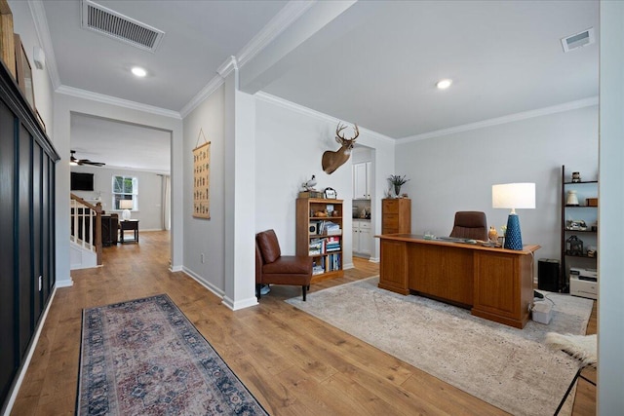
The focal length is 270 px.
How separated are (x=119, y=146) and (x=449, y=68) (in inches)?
300

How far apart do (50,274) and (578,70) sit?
20.9 ft

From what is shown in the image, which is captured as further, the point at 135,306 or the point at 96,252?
the point at 96,252

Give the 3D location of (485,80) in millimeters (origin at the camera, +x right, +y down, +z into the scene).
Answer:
(2058, -1519, 3242)

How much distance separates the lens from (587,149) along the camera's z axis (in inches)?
151

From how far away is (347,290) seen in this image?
3678 mm

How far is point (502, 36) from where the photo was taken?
2.41m

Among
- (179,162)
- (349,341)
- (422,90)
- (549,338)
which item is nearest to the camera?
(549,338)

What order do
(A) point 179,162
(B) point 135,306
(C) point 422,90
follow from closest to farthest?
(B) point 135,306
(C) point 422,90
(A) point 179,162

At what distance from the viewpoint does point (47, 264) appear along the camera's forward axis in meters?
2.89

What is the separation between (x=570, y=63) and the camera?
2.88 meters

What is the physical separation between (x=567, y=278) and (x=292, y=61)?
4819 millimetres

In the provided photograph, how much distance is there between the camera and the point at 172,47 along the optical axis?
8.78ft

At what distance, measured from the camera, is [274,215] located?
4.00 metres

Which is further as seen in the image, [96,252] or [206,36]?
[96,252]

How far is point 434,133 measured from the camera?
541cm

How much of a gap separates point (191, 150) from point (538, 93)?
4.97 meters

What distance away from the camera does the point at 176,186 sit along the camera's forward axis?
4.55m

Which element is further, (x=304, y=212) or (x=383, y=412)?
(x=304, y=212)

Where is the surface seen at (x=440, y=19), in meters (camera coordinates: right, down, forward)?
(1.04, -1.52, 2.20)

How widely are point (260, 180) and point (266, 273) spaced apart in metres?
1.35

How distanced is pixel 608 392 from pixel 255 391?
1.61m

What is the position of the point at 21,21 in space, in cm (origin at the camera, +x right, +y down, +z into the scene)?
(-207, -133, 194)
